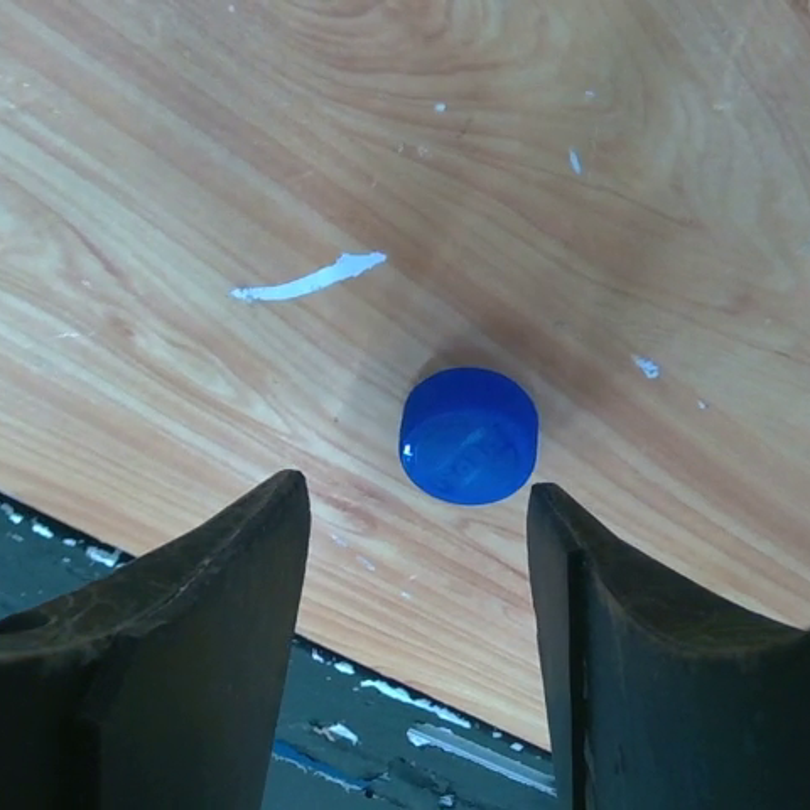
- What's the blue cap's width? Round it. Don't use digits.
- three centimetres
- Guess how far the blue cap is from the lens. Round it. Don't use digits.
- fifteen centimetres
